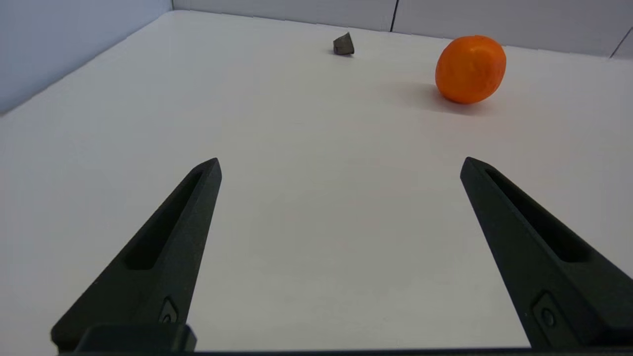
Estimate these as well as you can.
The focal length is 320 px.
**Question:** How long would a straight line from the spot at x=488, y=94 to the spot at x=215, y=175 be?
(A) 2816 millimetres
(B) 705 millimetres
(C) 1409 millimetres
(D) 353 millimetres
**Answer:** D

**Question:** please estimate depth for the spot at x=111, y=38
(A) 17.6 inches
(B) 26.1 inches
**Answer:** A

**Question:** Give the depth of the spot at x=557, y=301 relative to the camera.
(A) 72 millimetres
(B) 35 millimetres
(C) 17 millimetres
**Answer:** A

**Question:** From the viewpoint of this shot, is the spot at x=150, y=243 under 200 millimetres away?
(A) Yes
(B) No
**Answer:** A

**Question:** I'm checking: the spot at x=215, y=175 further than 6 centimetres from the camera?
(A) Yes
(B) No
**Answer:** A

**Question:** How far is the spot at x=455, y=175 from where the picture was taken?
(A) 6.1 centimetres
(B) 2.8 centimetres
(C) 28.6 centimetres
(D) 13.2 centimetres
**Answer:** C

